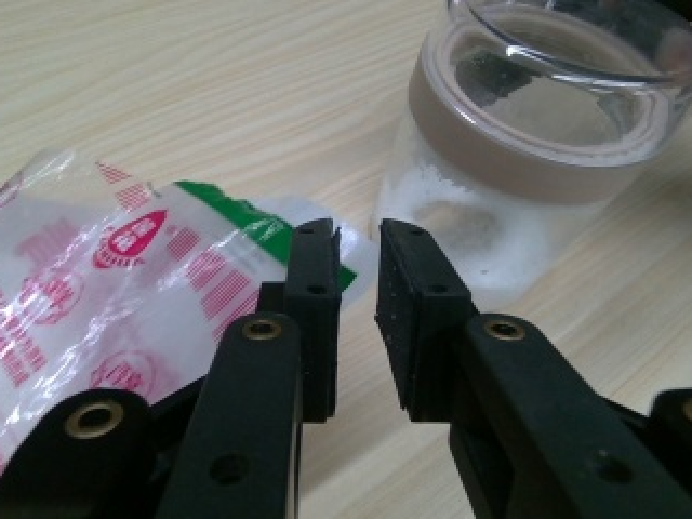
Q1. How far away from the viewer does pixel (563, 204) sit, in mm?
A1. Maybe 155 mm.

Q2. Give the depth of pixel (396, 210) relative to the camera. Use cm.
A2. Pixel (396, 210) sits about 19.6 cm away.

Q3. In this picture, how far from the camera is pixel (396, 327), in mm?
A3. About 93 mm.

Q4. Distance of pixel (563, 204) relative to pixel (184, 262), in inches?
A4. Around 4.9 in.

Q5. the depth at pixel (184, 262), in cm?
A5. That's 15.0 cm.

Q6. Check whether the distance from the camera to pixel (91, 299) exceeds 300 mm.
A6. no

